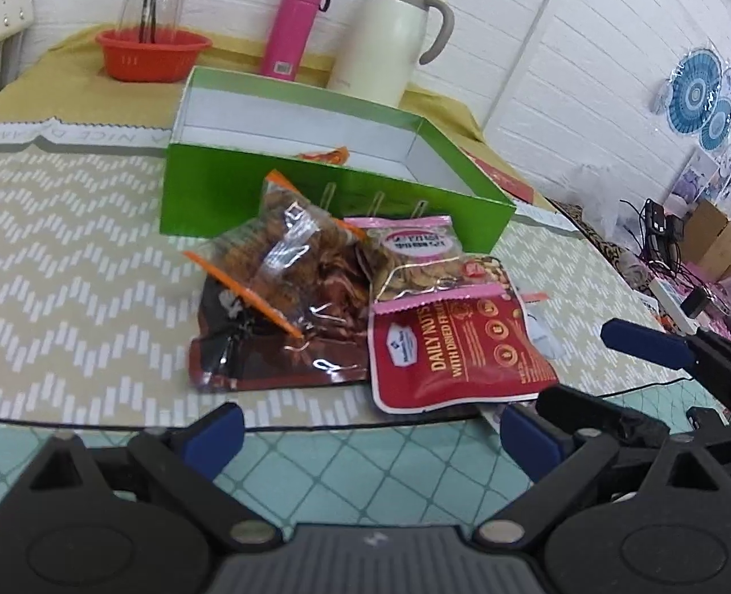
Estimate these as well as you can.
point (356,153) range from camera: 48.9 centimeters
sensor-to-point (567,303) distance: 39.8 centimeters
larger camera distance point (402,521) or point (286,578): point (402,521)
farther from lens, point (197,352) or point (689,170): point (689,170)
